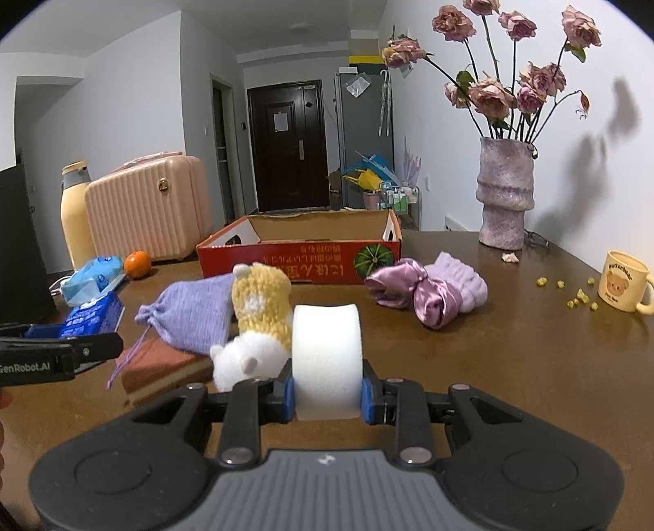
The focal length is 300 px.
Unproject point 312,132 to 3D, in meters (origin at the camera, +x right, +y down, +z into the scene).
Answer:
(-0.241, -2.553, 4.319)

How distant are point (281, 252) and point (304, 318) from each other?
340mm

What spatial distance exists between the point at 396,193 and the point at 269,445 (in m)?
1.96

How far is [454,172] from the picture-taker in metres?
1.36

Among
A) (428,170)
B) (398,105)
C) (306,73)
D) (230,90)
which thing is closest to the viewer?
(428,170)

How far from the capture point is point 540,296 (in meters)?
0.39

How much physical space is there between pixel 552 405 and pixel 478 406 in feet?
0.73

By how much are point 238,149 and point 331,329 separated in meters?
4.43

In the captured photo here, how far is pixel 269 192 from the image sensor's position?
4.75 m

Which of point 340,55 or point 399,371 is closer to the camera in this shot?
point 399,371

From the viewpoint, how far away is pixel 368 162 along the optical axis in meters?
2.52

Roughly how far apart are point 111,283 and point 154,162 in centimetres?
26.9

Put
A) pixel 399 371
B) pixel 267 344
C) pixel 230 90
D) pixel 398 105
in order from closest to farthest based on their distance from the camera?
pixel 267 344
pixel 399 371
pixel 398 105
pixel 230 90

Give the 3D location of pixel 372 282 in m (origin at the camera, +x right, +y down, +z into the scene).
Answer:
(0.057, -0.015, 0.385)

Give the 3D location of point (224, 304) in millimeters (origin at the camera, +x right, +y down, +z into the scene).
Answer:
(-101, 9, 286)

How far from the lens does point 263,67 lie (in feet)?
12.25

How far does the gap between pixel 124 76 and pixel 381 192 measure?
2880mm

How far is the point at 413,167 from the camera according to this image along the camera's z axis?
213.6cm

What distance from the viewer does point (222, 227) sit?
3.51 metres

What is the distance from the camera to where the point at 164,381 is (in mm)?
257

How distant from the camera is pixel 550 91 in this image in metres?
0.35

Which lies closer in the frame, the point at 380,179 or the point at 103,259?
the point at 103,259

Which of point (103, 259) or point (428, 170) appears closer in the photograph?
point (103, 259)
